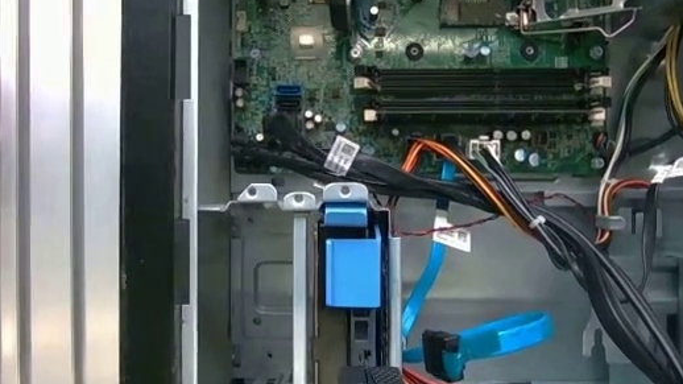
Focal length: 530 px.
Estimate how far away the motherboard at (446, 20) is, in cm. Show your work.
True size ≈ 23.5 cm
Endpoints: (234, 16), (600, 23)
Apparent size = √((600 − 234)² + (23 − 16)²) = 366 px
Distance = focal length × true size / apparent size = 530 × 23.5 / 366 = 34.0 cm
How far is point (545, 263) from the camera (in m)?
0.36
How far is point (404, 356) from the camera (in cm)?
25.6
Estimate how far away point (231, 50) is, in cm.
34.7
